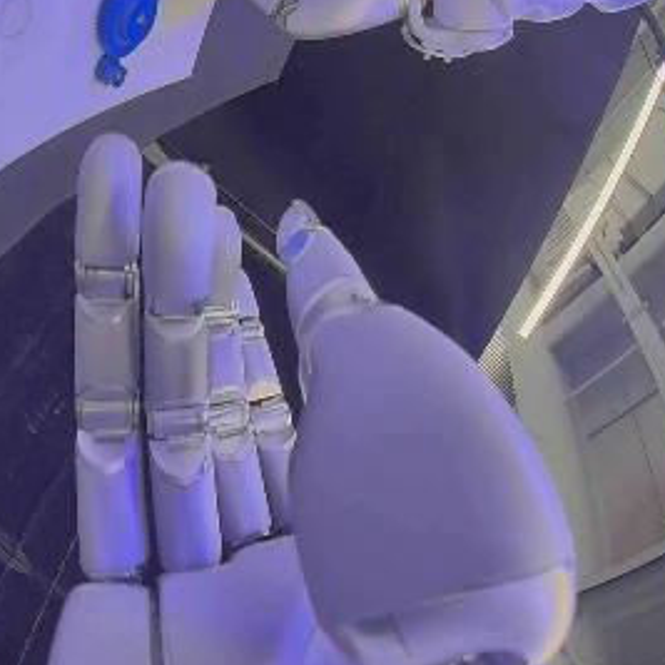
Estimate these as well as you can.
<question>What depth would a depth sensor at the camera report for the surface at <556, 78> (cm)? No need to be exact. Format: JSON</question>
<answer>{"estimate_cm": 97}</answer>
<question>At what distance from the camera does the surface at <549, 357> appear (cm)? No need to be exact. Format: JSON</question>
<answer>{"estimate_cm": 258}</answer>
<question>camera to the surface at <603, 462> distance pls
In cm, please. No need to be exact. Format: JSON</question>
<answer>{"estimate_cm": 190}</answer>
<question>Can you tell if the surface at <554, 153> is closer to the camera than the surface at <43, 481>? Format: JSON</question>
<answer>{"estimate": false}</answer>
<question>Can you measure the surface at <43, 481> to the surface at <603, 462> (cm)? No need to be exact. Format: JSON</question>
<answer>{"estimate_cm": 294}</answer>
